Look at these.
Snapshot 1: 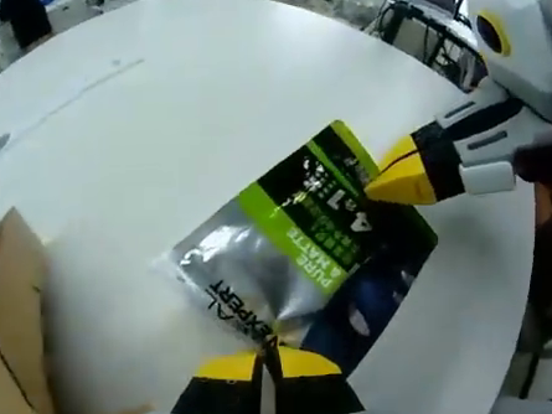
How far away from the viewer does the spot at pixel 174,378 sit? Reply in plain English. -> About 4.6 inches.
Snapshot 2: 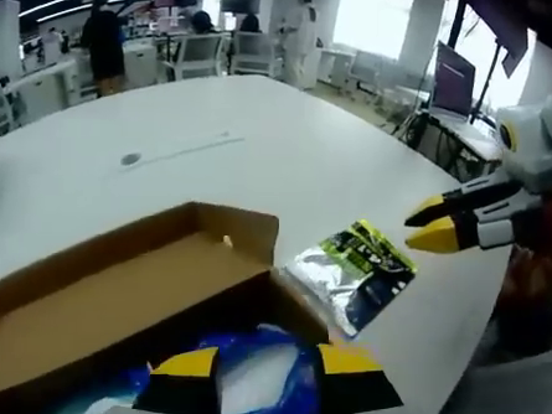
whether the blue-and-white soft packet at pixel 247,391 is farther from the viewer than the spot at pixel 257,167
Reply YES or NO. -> NO.
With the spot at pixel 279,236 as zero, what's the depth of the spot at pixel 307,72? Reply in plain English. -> I'd say 125.2 inches.
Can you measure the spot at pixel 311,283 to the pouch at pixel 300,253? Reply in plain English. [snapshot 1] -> Best guess: 0.7 inches.
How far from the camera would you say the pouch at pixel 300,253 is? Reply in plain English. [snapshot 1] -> Approximately 5.6 inches.
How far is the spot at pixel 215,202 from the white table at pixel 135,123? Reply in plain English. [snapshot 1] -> Approximately 5.2 inches.
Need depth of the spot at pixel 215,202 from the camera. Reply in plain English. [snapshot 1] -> 7.2 inches or so.
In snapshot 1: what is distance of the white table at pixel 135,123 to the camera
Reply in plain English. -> It's about 8.8 inches away.
